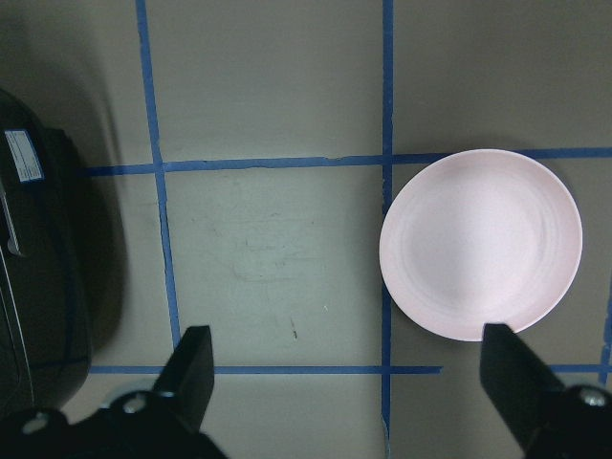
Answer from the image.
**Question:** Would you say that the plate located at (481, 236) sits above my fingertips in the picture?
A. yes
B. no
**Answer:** A

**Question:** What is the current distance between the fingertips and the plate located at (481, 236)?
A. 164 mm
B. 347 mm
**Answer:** B

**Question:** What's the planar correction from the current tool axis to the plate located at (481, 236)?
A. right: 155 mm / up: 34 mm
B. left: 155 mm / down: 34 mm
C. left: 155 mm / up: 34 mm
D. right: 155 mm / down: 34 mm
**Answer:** D

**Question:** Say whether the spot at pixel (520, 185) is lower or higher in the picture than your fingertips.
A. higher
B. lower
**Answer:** A

